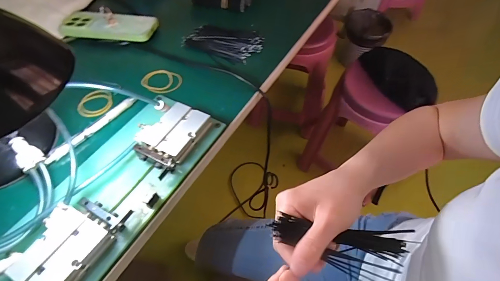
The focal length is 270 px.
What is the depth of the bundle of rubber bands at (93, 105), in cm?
41.0
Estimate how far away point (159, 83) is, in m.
0.440
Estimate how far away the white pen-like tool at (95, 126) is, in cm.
37.7
